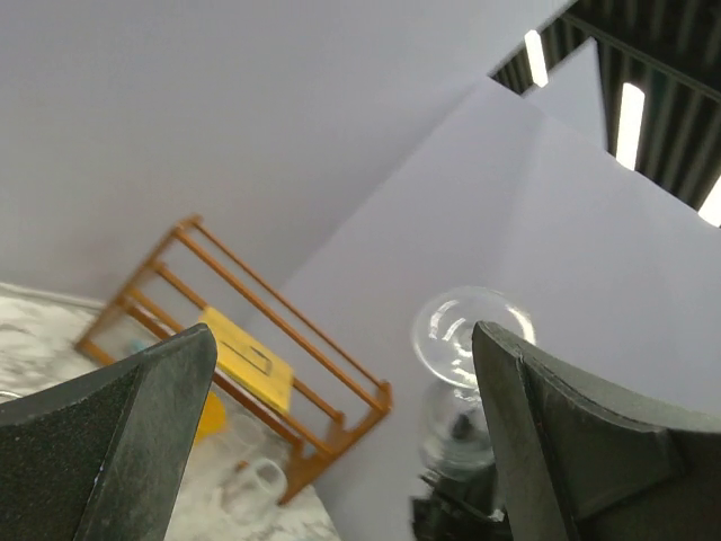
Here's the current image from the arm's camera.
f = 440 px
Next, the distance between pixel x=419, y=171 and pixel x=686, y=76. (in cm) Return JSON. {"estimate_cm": 208.2}
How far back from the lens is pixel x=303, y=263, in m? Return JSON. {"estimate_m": 1.196}
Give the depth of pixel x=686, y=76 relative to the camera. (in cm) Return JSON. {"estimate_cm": 226.6}
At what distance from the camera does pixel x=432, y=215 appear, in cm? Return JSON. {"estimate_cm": 105.0}
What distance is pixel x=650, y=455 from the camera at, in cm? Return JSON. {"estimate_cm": 5.8}
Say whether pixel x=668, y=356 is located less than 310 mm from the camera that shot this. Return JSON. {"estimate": false}
